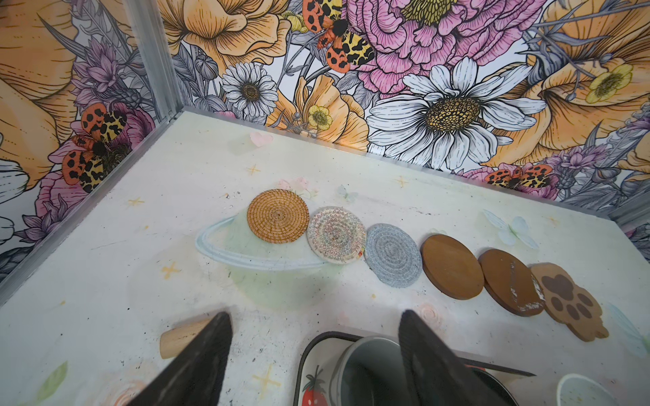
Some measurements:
[INFO] jaw tips to the brown disc near (452, 268) forward along the gripper's pointing direction (cm): 23.4
[INFO] gap fingertips the rattan coaster near (278, 213) (cm): 31.5
[INFO] lateral correction for the brown disc near (452, 268): right
